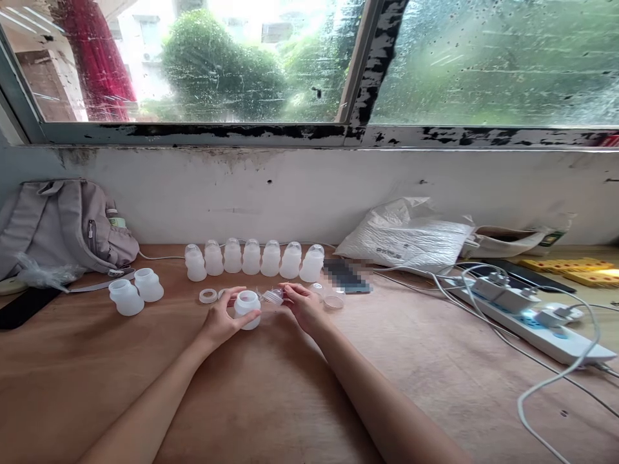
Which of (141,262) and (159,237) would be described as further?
(159,237)

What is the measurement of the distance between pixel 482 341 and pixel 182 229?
0.78 meters

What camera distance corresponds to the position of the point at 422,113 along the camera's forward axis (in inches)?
28.98

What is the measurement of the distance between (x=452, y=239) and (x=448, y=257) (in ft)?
0.29

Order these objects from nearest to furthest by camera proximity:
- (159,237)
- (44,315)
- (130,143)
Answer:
(44,315), (130,143), (159,237)

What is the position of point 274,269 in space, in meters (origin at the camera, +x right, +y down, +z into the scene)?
(-0.095, 0.138, 0.562)

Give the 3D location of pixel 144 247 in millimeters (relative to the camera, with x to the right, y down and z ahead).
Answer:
(-586, 76, 602)

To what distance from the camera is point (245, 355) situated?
34.3cm

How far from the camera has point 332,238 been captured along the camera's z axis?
31.66 inches

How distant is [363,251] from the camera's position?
0.70 m

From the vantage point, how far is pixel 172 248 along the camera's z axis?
63.3 cm

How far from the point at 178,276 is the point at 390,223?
2.321 feet

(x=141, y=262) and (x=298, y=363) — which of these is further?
(x=141, y=262)

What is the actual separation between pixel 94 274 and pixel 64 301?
107 mm

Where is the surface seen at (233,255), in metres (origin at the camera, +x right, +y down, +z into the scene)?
(-0.195, 0.083, 0.510)

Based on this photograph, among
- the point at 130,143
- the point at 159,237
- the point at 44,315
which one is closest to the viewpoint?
the point at 44,315

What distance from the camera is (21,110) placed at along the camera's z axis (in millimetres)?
321

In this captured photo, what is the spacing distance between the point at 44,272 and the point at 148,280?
291mm

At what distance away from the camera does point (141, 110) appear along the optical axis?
4.08m

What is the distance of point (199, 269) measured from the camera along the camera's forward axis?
0.47m

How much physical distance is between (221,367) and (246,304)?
0.14m

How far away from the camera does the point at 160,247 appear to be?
62.1 centimetres

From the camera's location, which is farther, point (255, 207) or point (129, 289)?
point (255, 207)
